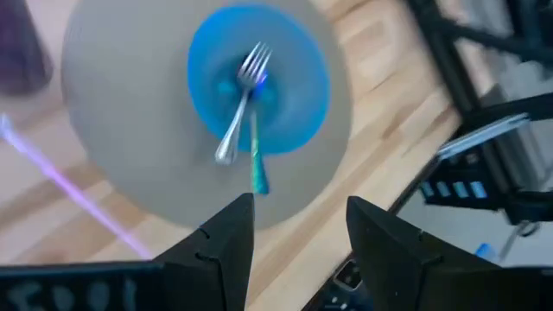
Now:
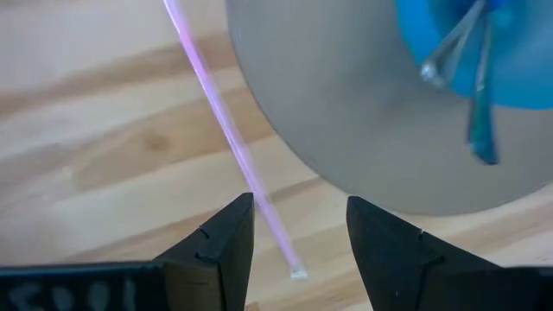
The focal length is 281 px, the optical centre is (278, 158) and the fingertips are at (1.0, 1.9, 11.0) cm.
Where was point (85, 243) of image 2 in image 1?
out of view
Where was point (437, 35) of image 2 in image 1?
[223, 128]
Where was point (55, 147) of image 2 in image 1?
out of view
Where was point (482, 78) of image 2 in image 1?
[255, 146]
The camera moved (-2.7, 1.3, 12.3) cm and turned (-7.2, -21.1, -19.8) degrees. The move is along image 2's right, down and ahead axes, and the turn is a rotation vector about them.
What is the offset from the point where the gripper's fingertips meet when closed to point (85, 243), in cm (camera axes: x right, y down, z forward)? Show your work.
Match in image 1: out of view, so can't triangulate
Depth by eye ≈ 22.9 cm
Right of the camera ≈ -16.0 cm
Down from the camera ≈ 7.0 cm
Offset = (right, down, depth) − fingertips = (-16.0, 7.0, 22.9) − (1.0, 1.9, 11.0) = (-17.0, 5.1, 11.9) cm
Between the fingers? no
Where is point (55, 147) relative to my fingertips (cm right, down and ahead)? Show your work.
Match in image 1: out of view, so can't triangulate
Depth by eye ≈ 21.5 cm
Right of the camera ≈ -17.3 cm
Down from the camera ≈ -0.8 cm
Offset = (right, down, depth) − fingertips = (-17.3, -0.8, 21.5) − (1.0, 1.9, 11.0) = (-18.3, -2.7, 10.5) cm
Between the fingers? no
